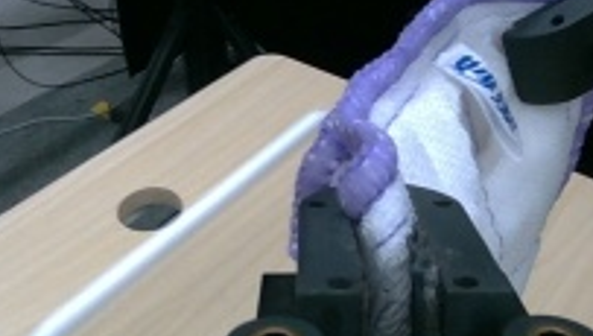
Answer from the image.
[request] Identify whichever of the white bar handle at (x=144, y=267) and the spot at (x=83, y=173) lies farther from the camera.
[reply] I think the spot at (x=83, y=173).
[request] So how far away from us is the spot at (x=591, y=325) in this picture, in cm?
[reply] Roughly 40.7cm from the viewpoint.
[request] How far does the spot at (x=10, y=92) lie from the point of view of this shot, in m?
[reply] It's roughly 1.710m from the lens.
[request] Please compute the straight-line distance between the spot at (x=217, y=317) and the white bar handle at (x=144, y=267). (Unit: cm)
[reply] I'd say 6.4cm.
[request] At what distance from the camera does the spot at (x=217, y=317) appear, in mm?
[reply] Maybe 414mm.
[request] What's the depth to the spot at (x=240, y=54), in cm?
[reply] 150.7cm, roughly.
